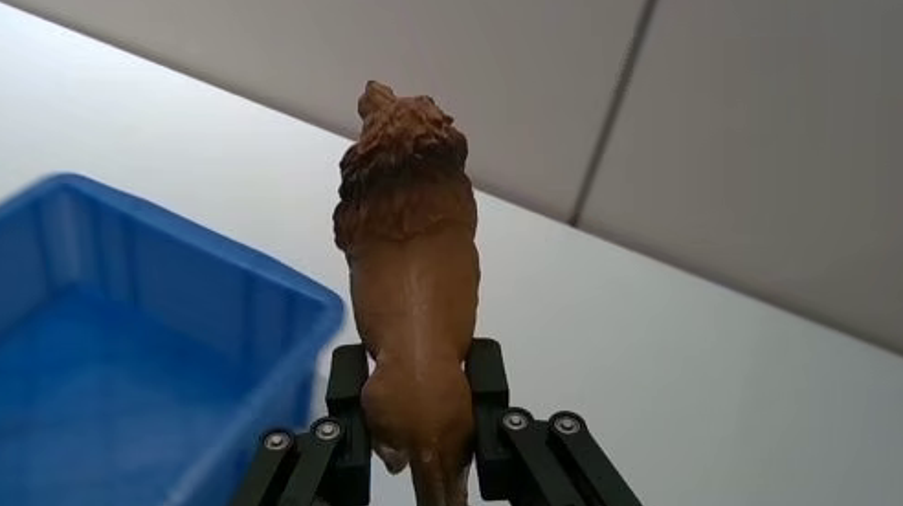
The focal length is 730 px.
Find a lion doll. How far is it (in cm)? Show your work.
Location: (408, 248)
Endpoints: (352, 300), (478, 293)
Apparent size = √((478 − 352)² + (300 − 293)²) = 126 px
Actual size ≈ 2.9 cm
Distance = focal length × actual size / apparent size = 730 × 2.9 / 126 = 16.8 cm
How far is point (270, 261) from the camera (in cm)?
34.8
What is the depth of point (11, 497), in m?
0.305
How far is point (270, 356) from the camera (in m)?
0.365
